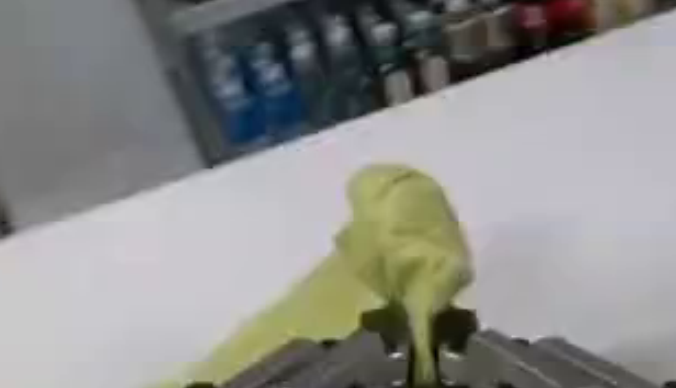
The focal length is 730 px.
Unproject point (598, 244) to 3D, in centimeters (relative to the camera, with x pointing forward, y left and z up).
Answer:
(41.3, -15.0, -2.9)

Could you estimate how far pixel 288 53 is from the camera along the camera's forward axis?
1340 mm

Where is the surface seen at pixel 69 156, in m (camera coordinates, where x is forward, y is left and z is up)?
(1.983, 0.724, 0.104)

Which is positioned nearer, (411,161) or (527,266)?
(527,266)

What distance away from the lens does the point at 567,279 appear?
0.397m

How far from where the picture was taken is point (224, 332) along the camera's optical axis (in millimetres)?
426

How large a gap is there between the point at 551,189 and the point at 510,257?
6.8cm

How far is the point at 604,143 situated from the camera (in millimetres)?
486

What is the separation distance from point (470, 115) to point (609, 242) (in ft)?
0.576

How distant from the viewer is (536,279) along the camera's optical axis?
402 mm

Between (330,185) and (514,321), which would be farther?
(330,185)

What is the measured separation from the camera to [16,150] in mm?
1949

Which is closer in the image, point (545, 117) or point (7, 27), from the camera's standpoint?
point (545, 117)

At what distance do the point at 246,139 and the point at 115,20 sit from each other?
0.660 m

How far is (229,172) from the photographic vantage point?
561 mm

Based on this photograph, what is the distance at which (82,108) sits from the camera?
191.8 cm

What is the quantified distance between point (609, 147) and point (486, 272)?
143mm
